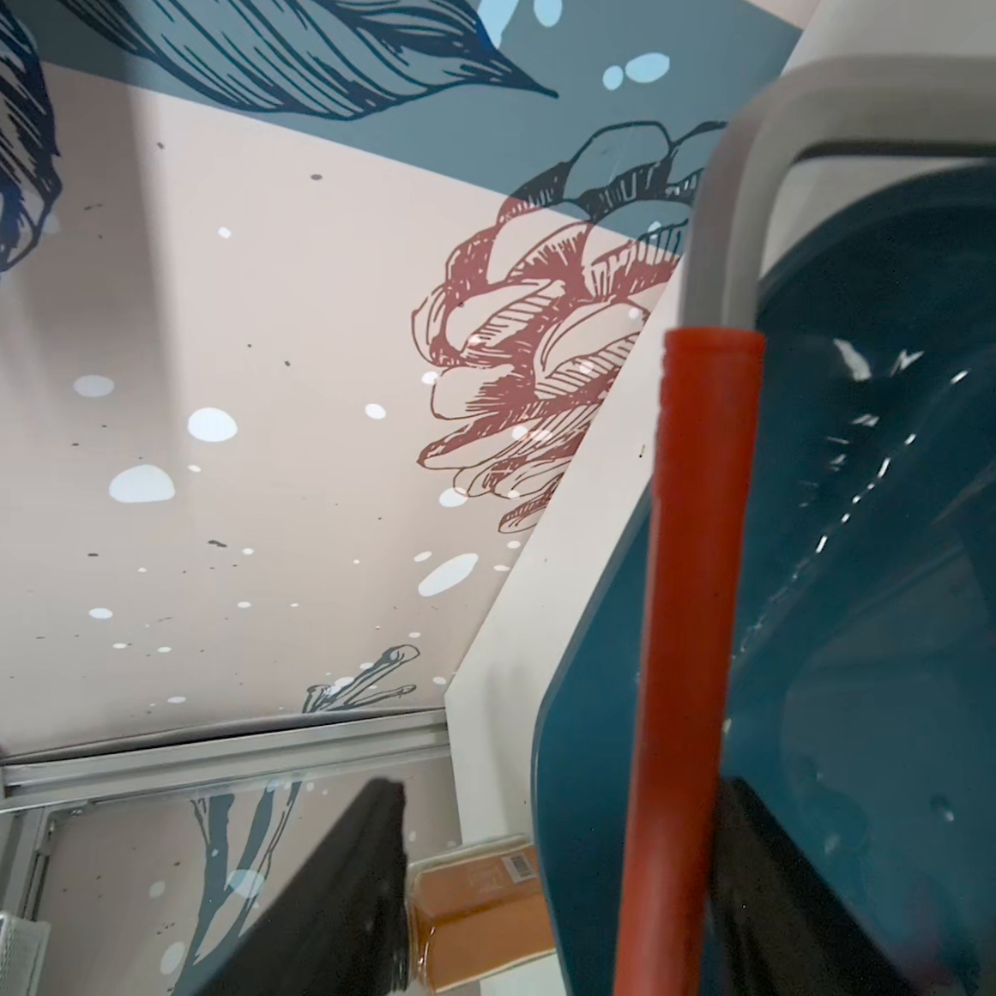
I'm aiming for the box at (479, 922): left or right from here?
It's left for the box at (479, 922).
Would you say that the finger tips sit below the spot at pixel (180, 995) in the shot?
No.
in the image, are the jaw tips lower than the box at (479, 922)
No.
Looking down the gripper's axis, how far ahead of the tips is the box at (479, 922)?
It's 11 cm.
